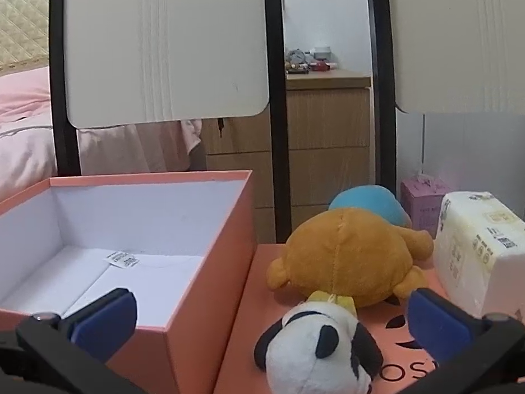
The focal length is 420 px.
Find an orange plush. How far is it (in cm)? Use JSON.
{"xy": [345, 251], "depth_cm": 31.2}
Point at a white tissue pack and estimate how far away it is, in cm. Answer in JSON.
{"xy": [492, 261], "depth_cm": 25.1}
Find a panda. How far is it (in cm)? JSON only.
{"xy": [317, 355], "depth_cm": 20.7}
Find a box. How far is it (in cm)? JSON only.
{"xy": [37, 251], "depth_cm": 49.2}
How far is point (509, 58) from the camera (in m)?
0.46
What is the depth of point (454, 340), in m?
0.10
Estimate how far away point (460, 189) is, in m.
1.08
